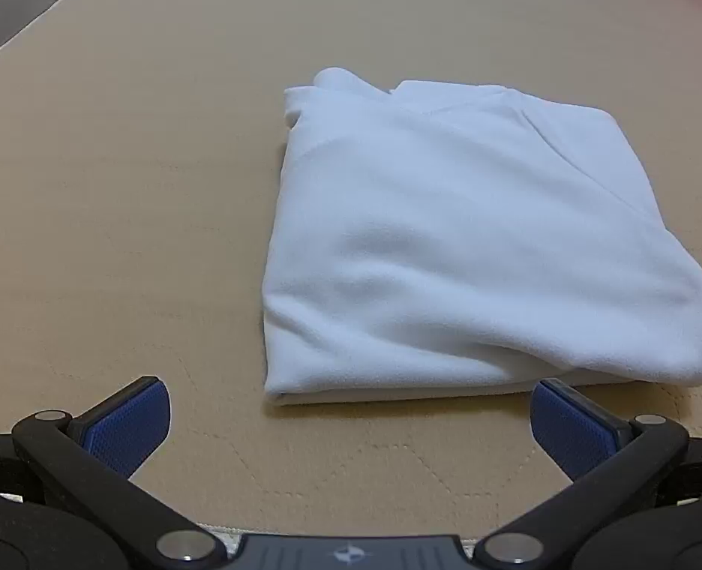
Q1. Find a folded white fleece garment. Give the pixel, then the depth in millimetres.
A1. [468, 243], 322 mm

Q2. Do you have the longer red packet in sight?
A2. no

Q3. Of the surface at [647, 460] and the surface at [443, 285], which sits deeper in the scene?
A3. surface at [443, 285]

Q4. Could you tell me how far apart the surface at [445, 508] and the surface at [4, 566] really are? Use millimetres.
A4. 238

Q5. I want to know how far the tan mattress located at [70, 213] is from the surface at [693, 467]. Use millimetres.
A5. 432

